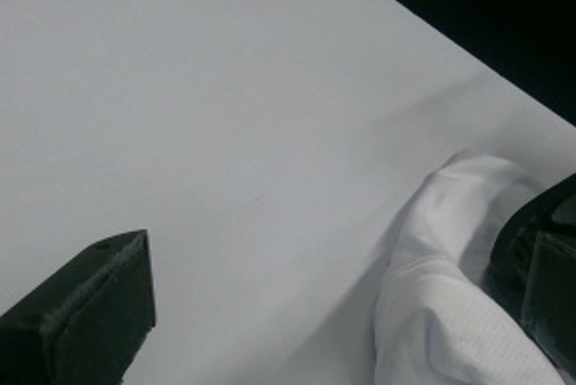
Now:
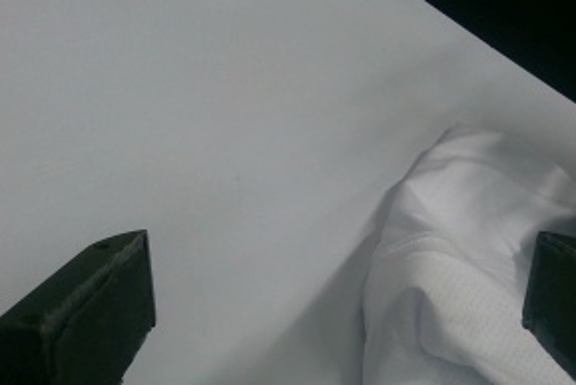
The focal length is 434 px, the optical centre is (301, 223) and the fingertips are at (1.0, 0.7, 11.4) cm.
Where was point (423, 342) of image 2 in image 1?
[432, 361]
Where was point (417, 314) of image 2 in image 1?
[427, 334]
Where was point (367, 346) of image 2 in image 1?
[378, 364]
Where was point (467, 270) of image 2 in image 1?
[475, 293]
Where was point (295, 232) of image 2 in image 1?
[307, 251]
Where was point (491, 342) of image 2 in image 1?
[497, 362]
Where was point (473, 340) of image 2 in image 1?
[481, 359]
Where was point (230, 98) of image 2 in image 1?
[243, 119]
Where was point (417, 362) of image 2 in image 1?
[426, 381]
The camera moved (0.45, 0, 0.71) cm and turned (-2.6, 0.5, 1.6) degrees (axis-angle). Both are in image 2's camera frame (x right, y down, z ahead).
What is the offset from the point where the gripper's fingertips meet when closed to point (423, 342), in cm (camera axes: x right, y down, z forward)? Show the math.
In image 1: (432, 361)
Lens distortion: small
Corrected for the turn = (432, 361) rotated by (2.6, -0.5, -1.6) degrees = (430, 336)
Parallax in x = 430 - 423 = 7 px, too small to triangulate
Depth: about 14.7 cm
Right of the camera = (x - centre x) * depth / focal length = (423 - 301) * 14.7 / 434 = 4.1 cm
Down from the camera = (y - centre y) * depth / focal length = (342 - 223) * 14.7 / 434 = 4.0 cm
Offset = (right, down, depth) - fingertips = (4.1, 4.0, 14.7) - (1.0, 0.7, 11.4) = (3.1, 3.3, 3.3) cm
Would closing now pinch that exact spot? no
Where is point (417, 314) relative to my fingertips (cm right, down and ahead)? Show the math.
In image 1: (427, 334)
Lens distortion: small
Corrected for the turn = (427, 334) rotated by (2.6, -0.5, -1.6) degrees = (424, 310)
Parallax in x = 424 - 417 = 7 px, too small to triangulate
Depth: about 14.5 cm
Right of the camera = (x - centre x) * depth / focal length = (417 - 301) * 14.5 / 434 = 3.9 cm
Down from the camera = (y - centre y) * depth / focal length = (314 - 223) * 14.5 / 434 = 3.0 cm
Offset = (right, down, depth) - fingertips = (3.9, 3.0, 14.5) - (1.0, 0.7, 11.4) = (2.9, 2.3, 3.1) cm
Would closing now pinch that exact spot? no
